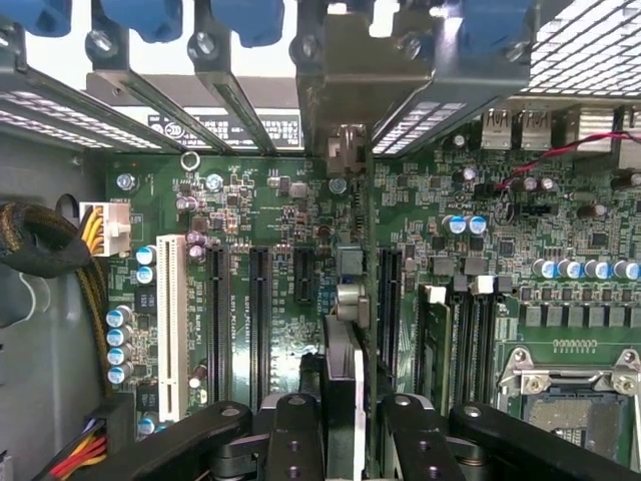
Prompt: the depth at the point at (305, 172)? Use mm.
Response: It's 187 millimetres away.

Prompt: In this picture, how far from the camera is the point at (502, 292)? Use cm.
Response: 17 centimetres.

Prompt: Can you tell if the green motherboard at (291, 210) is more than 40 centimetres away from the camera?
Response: Nope.

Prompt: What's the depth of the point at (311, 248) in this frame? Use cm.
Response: Approximately 19 centimetres.

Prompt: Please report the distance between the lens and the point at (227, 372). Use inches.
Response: 8 inches or so.

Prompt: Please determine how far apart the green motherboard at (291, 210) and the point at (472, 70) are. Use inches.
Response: Estimated: 5 inches.

